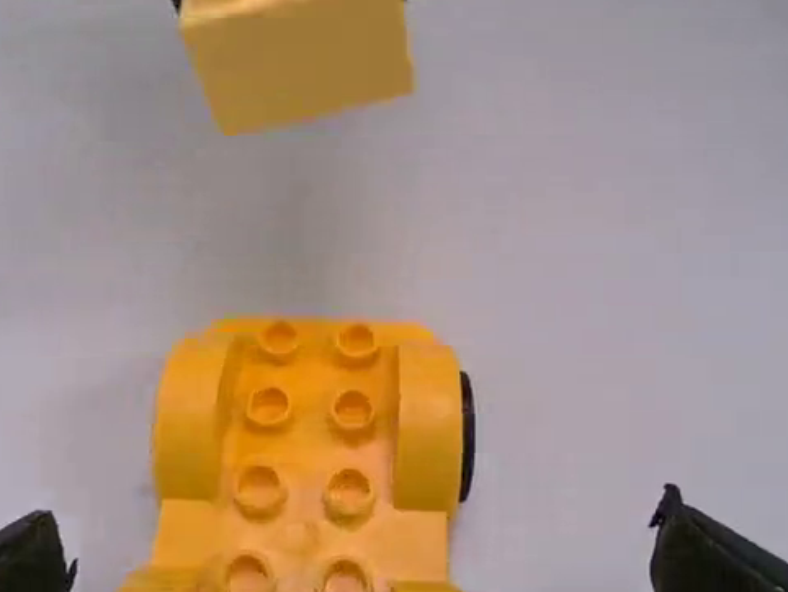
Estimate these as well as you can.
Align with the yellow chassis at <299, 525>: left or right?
left
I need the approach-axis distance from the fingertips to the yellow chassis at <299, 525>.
0.5 inches
